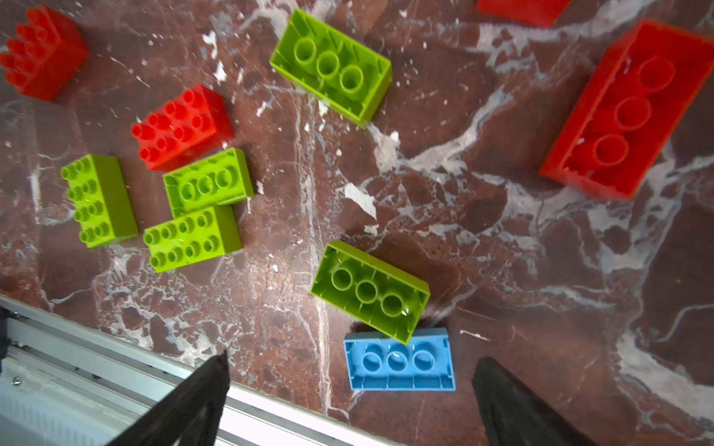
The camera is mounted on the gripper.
Does the upturned blue lego at (399, 360) lie more than 13 centimetres away from the gripper's fingertips in a direct line? Answer: no
which way does the green lego at (370, 289) move in the image to get to the upturned blue lego at (399, 360), up or down? Answer: down
Horizontally in the image, which side of the green lego at (370, 289) is the gripper on? Answer: left
